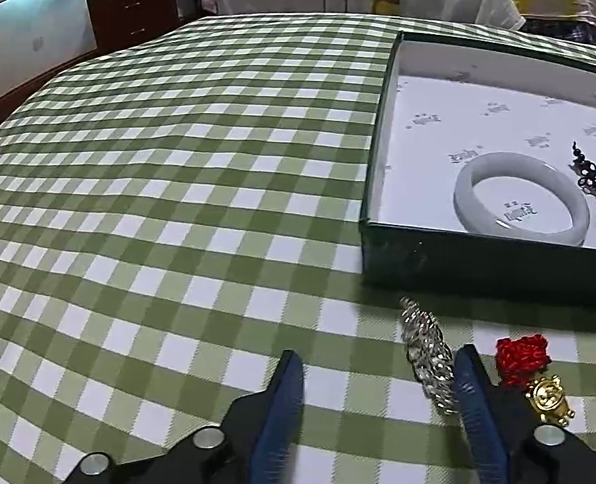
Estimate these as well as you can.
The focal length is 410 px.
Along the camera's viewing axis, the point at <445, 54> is 0.265 m out.
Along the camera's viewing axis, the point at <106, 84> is 0.352 m out.
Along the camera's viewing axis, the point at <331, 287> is 0.159 m out.
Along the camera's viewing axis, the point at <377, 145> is 0.169 m out.
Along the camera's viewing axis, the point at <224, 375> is 0.138 m out.
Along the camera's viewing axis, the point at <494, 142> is 0.216 m out.
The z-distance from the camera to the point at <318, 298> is 0.156 m.
